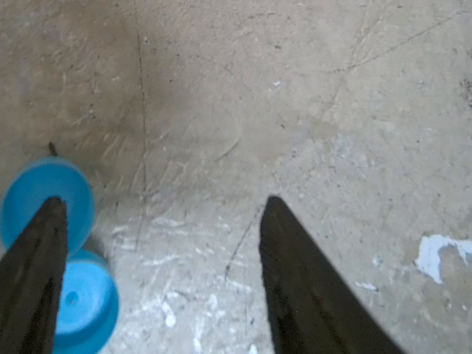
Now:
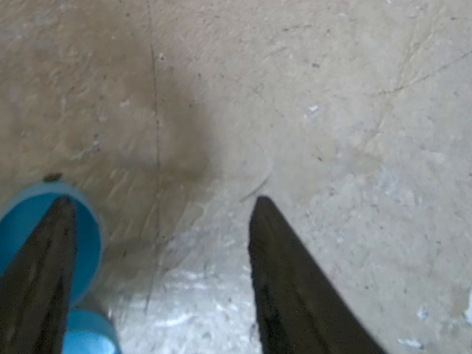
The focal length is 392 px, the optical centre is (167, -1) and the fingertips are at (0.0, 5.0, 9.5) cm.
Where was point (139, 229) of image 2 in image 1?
[129, 183]
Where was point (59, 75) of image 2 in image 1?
[60, 55]
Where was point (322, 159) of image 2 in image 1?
[285, 126]
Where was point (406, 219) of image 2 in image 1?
[360, 179]
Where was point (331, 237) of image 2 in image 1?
[294, 193]
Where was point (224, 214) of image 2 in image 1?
[200, 172]
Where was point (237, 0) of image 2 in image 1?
out of view
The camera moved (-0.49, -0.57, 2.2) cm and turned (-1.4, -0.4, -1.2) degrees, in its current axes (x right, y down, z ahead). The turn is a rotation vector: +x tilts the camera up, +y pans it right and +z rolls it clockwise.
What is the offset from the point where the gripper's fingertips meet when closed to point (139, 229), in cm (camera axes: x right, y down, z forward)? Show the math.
In image 1: (129, 183)
Lens distortion: small
Corrected for the turn = (129, 183) rotated by (1.4, 0.4, 1.2) degrees = (128, 171)
Parallax in y = 171 - 229 = -58 px
Pixels from centre = 171 - (-1) = 172 px
Depth = (focal length · move down - pixels from centre · move ahead) / parallax = (392 · (-0.57) - 172 · 2.2) / (-58) = (-223.44 - 378.4) / (-58) = -601.84 / (-58) = 10.4 cm
Right of the camera ≈ -0.7 cm
Down from the camera ≈ 5.7 cm
From the fingertips = (right, down, depth) - fingertips = (-0.7, 5.7, 10.4) - (0.0, 5.0, 9.5) = (-0.7, 0.7, 0.9) cm
Would closing now pinch that exact spot? maybe
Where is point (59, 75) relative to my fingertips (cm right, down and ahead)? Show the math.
In image 1: (60, 55)
Lens distortion: small
Corrected for the turn = (60, 55) rotated by (1.4, 0.4, 1.2) degrees = (62, 43)
Parallax in y = 43 - 75 = -32 px
Pixels from centre = 43 - (-1) = 44 px
Depth = (focal length · move down - pixels from centre · move ahead) / parallax = (392 · (-0.57) - 44 · 2.2) / (-32) = (-223.44 - 96.8) / (-32) = -320.24 / (-32) = 10.0 cm
Right of the camera = (x - centre x) · depth / focal length = (59 - 167) · 10.0 / 392 = -2.8 cm
Down from the camera = (y - centre y) · depth / focal length = (75 - (-1)) · 10.0 / 392 = 1.9 cm
From the fingertips = (right, down, depth) - fingertips = (-2.8, 1.9, 10.0) - (0.0, 5.0, 9.5) = (-2.8, -3.1, 0.5) cm
Would closing now pinch that exact spot? no
